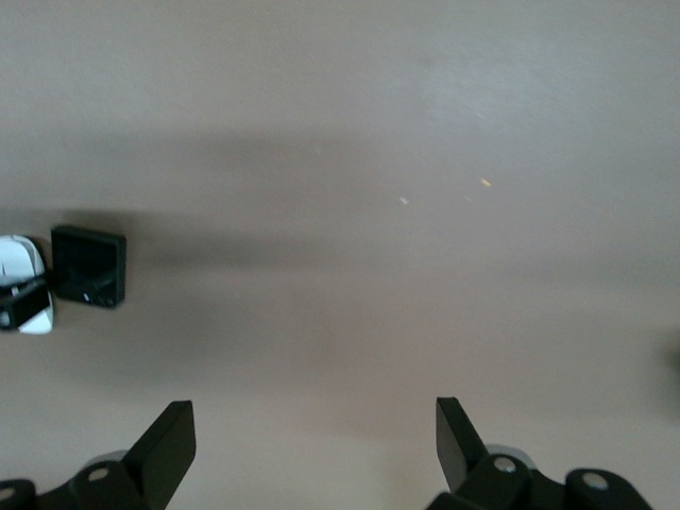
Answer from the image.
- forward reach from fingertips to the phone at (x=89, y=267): 27.5 cm
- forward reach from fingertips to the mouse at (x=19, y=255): 27.1 cm
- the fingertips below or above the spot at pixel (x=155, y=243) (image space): below
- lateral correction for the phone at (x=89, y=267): left
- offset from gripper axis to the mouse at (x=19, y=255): left: 32.5 cm, then up: 3.0 cm
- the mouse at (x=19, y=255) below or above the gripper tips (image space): above
